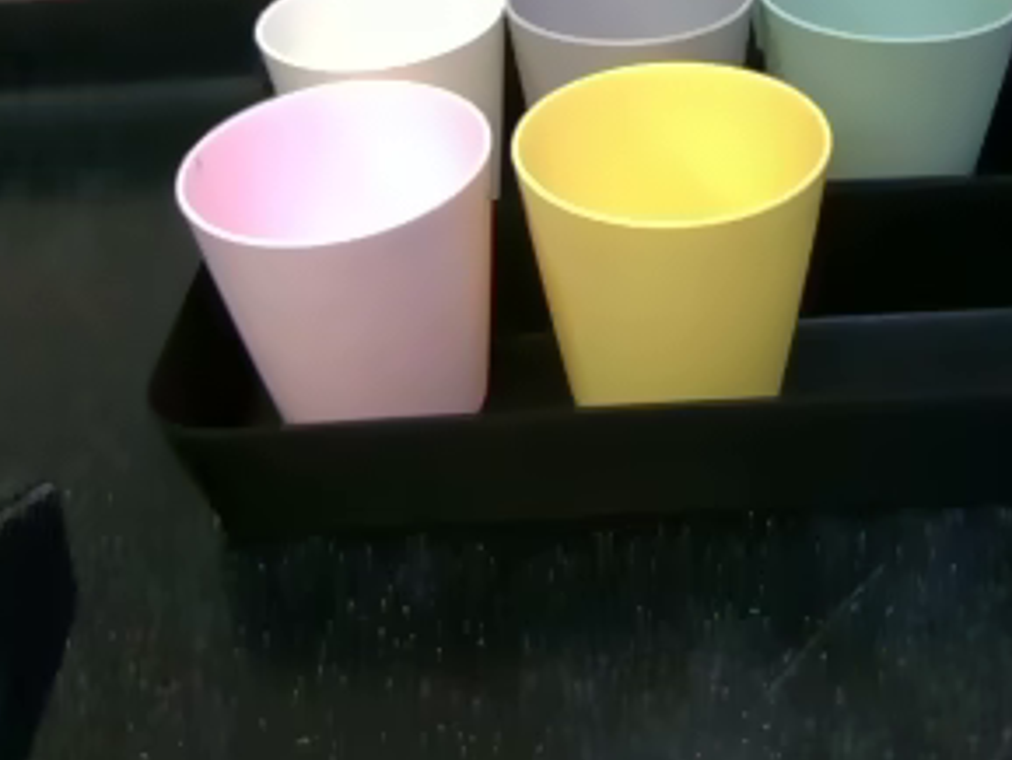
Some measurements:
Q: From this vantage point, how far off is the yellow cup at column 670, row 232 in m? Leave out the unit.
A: 0.237
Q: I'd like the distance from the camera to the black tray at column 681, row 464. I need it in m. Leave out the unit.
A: 0.272
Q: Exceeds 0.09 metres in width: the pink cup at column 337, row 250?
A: no
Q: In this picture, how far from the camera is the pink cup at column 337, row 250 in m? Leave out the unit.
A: 0.242
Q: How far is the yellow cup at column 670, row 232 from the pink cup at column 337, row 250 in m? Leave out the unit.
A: 0.070
